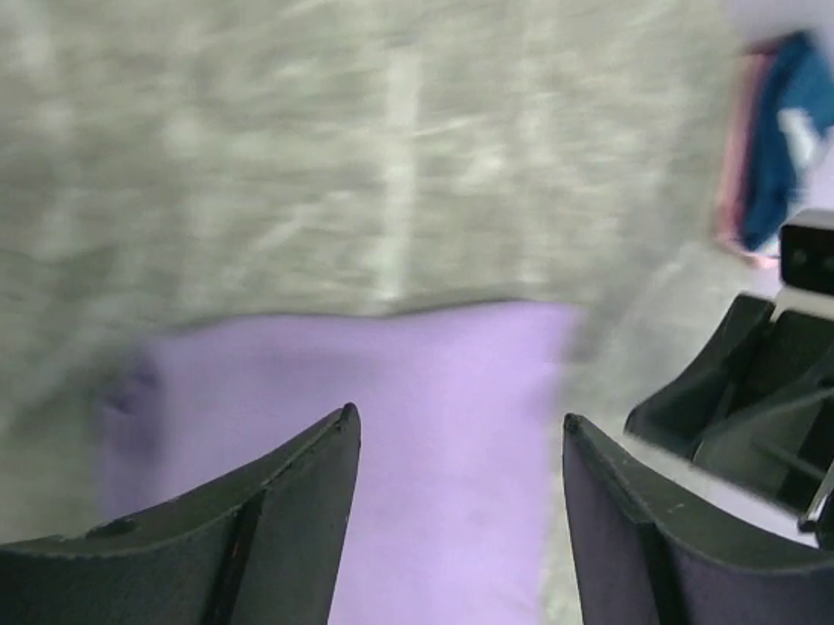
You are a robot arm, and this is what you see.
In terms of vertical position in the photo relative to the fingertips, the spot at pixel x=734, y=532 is further down.
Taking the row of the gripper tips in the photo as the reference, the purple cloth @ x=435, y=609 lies below it.
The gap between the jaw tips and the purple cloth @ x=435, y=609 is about 9 inches.
